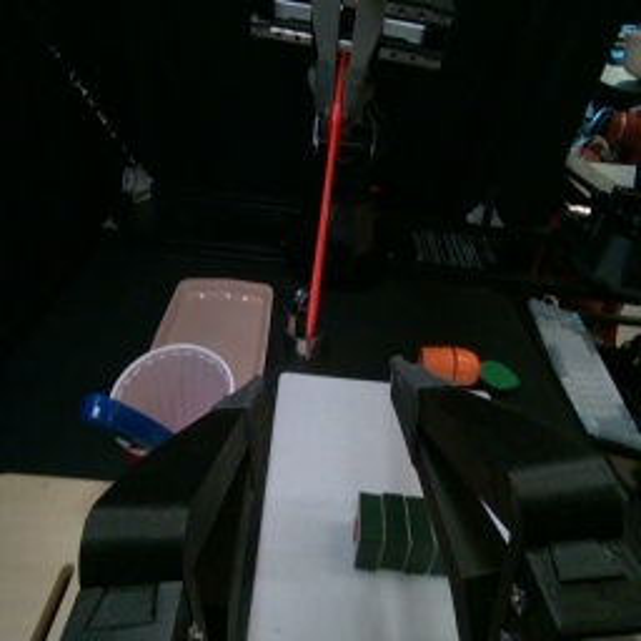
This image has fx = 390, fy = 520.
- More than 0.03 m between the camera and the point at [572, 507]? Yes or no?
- Yes.
